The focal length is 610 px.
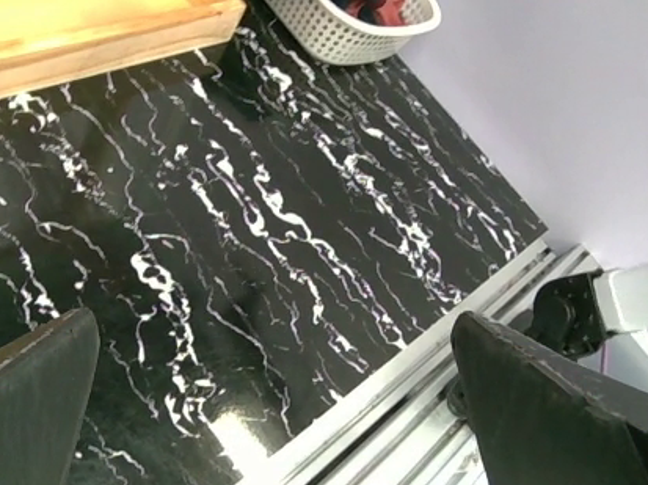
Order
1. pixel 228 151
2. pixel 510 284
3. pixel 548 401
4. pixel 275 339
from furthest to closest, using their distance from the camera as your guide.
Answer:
1. pixel 510 284
2. pixel 228 151
3. pixel 275 339
4. pixel 548 401

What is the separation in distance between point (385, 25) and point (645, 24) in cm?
32.0

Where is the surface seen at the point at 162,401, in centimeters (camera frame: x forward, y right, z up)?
(45.7, -12.3, -12.0)

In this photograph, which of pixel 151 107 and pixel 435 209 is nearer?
pixel 151 107

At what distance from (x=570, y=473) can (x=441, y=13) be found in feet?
2.957

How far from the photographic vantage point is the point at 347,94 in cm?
80.9

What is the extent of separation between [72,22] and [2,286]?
316 millimetres

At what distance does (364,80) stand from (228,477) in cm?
57.9

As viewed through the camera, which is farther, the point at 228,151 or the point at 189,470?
the point at 228,151

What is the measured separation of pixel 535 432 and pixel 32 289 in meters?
0.430

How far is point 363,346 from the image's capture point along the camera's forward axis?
0.589m

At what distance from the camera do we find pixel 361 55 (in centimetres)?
82.7

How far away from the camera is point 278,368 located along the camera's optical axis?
1.725ft

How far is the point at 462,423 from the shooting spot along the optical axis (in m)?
0.599

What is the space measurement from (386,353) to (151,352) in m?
0.234

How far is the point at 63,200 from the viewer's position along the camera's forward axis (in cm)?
50.7

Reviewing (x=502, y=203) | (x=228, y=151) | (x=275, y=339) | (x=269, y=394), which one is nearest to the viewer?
(x=269, y=394)

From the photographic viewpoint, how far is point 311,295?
0.590 meters

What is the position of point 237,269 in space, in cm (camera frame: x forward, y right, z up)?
(56.3, -8.0, -2.5)

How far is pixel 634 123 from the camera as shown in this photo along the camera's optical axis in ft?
2.616

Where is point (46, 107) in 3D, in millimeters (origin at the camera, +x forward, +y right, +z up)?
(550, -257, 125)

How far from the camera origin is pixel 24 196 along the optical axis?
1.605 ft
